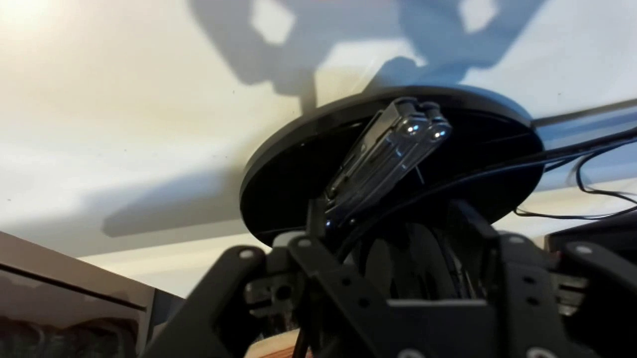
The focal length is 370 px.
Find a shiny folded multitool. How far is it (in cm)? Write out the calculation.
Pixel: (381, 161)
Opposite edges: (359, 139), (398, 182)
Size in the image = √((398 - 359)² + (182 - 139)²) = 58 px
Physical size ≈ 3.0 cm
Distance from the camera = focal length × physical size / size in the image = 370 × 3.0 / 58 = 19.1 cm
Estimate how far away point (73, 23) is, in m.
0.14
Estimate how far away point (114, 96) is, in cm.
17.4
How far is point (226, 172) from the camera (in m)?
0.23
